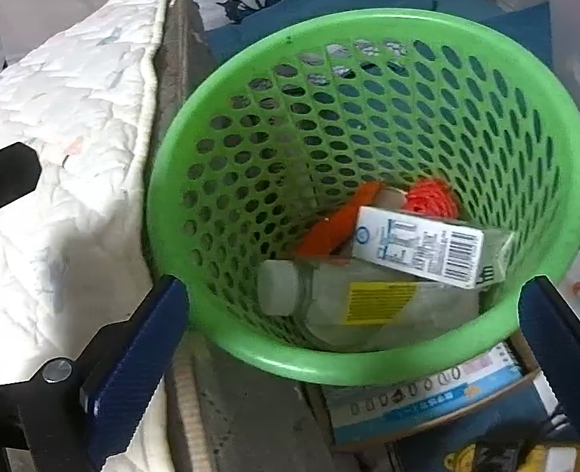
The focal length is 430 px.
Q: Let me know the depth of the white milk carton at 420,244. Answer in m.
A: 0.294
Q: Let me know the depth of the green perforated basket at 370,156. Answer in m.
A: 0.415
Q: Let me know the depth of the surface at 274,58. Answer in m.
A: 0.316
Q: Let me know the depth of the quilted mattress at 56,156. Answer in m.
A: 0.346
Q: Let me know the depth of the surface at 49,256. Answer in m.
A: 0.273
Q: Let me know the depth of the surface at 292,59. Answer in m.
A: 0.322
